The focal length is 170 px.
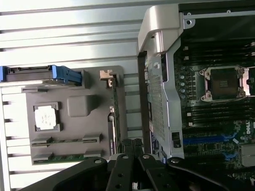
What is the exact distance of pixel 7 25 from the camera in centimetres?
36.2

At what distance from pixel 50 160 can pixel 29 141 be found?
0.233ft

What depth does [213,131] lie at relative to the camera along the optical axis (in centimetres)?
36.1

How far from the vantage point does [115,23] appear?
371 millimetres

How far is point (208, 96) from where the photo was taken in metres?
0.35

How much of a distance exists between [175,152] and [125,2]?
33.0cm

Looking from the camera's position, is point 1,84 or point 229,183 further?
point 1,84

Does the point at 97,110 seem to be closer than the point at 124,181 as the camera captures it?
No

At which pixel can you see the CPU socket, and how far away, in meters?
(223, 82), 0.358 meters

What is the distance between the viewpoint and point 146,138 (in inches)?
14.22

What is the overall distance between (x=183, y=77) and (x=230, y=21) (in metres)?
0.14

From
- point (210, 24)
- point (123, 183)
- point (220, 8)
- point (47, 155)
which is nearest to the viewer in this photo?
point (123, 183)

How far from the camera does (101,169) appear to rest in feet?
0.31

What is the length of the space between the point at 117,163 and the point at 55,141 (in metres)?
0.30

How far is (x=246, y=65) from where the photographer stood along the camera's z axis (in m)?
0.36

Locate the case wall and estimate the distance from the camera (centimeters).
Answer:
[159, 97], 24.8 centimeters

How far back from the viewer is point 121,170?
9.0 centimetres

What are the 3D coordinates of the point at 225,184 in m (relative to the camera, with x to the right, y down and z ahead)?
(0.046, 0.041, 0.077)

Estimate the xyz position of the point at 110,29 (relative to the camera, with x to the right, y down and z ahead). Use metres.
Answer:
(-0.037, -0.149, 0.371)
